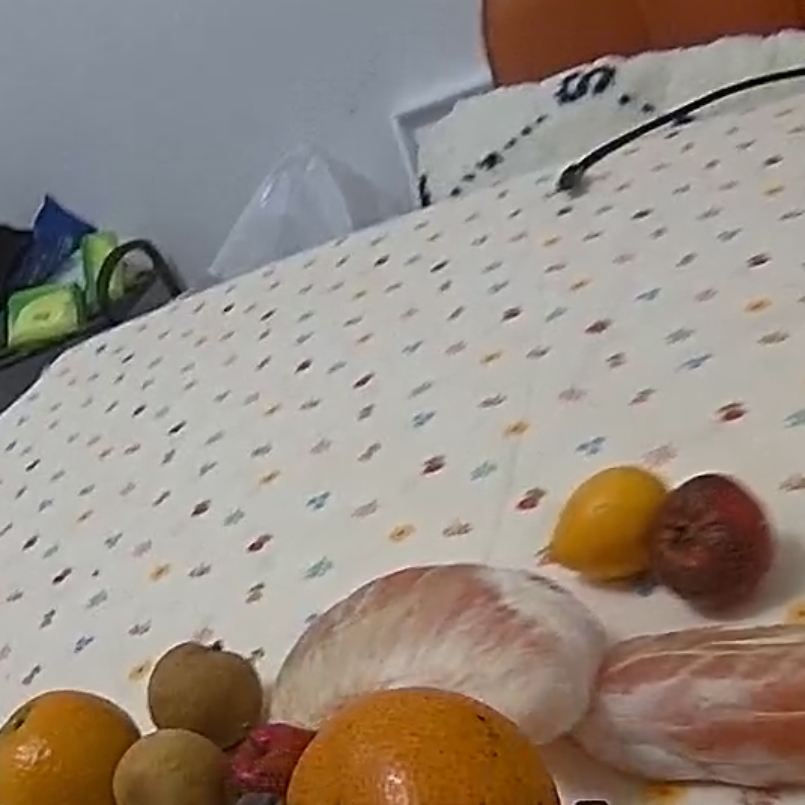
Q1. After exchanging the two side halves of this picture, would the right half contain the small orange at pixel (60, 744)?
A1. yes

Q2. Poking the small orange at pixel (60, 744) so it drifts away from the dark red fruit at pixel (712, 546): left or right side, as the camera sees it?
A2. right

